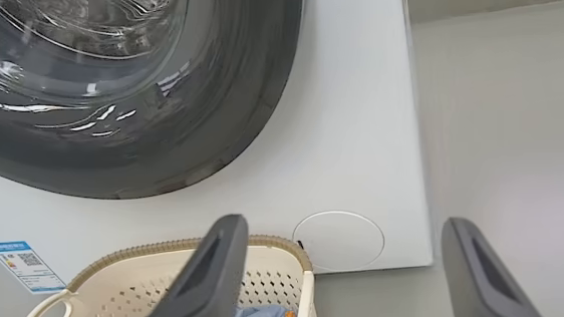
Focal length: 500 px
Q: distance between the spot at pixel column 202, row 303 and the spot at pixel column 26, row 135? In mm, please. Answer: 488
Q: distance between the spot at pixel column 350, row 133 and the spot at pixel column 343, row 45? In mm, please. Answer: 93
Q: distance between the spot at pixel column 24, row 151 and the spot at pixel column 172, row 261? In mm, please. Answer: 191
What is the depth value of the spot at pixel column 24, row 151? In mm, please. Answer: 516
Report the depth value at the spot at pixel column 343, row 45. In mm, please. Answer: 420
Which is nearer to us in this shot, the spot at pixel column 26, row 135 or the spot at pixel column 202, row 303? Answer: spot at pixel column 202, row 303
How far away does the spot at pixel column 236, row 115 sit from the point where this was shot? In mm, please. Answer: 432
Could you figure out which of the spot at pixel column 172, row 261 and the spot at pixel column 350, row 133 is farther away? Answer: spot at pixel column 172, row 261
